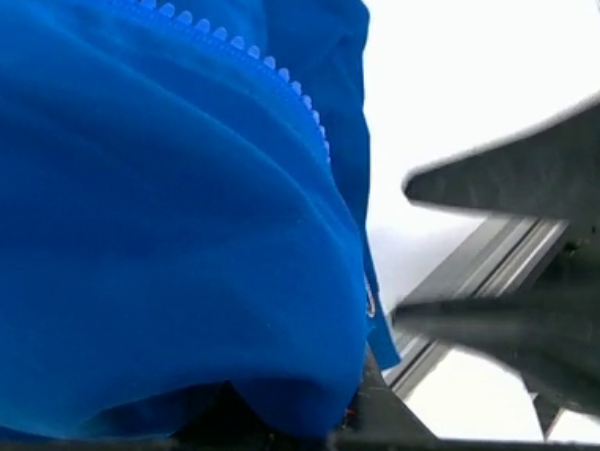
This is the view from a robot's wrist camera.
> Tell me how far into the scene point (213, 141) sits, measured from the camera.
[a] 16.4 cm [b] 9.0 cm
b
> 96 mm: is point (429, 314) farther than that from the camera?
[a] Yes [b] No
a
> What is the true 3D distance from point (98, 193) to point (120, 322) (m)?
0.019 m
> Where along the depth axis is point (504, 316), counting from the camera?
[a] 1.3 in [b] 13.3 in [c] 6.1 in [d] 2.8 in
c
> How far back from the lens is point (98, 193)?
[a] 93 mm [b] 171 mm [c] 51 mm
a
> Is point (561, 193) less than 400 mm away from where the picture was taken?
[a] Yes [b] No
a
